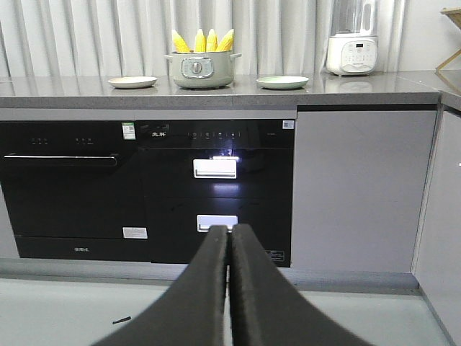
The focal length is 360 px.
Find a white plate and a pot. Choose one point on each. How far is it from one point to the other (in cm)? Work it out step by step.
White plate: at (141, 81), depth ≈ 144.2 cm
Pot: at (210, 68), depth ≈ 130.5 cm
Difference across the image ≈ 28.5 cm
Depth difference = 144.2 − 130.5 = 13.7 cm
Straight-line distance = √(difference across the image² + depth difference²) = √(28.5² + 13.7²) = 31.6 cm
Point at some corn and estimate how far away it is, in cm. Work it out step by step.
Position in the image: (225, 46)
Opposite edges: (222, 51), (234, 33)
Apparent size = √((234 − 222)² + (51 − 33)²) = 22 px
Actual size ≈ 8.2 cm
Distance from the camera = focal length × actual size ÷ apparent size = 360 × 8.2 ÷ 22 = 134.2 cm
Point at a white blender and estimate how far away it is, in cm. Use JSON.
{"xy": [353, 41], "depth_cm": 152.2}
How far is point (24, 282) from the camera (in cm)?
161.5
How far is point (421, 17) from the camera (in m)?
1.65
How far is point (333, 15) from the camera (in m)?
1.67
